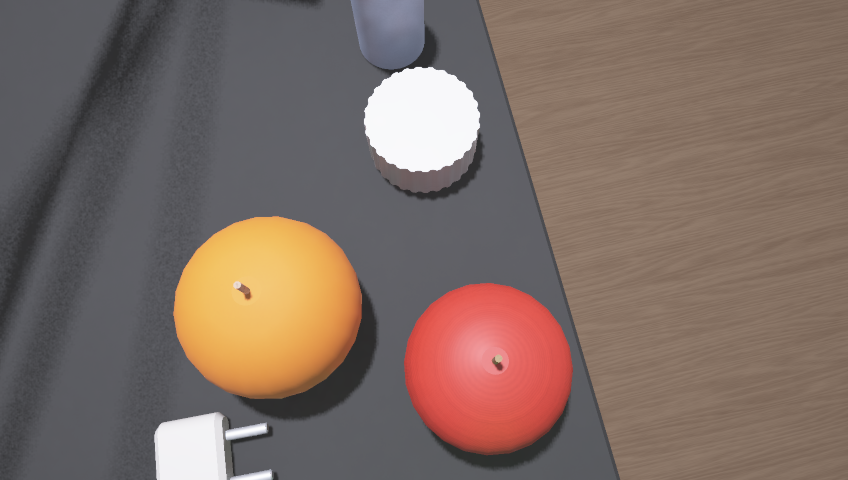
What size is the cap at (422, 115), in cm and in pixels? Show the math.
Physical span ≈ 5.7 cm
Edge pixels: (422, 68), (422, 191)
Apparent span = 191 - 68 = 123 px
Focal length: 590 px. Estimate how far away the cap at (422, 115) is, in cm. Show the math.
Distance = focal length × physical span / apparent span = 590 × 5.7 / 123 = 27.3 cm
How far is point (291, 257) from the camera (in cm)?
21.2
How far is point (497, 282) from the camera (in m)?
0.272
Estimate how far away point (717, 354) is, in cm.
95.8
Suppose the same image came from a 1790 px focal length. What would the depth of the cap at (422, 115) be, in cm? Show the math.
Distance = focal length × physical span / apparent span = 1790 × 5.7 / 123 = 83.0 cm
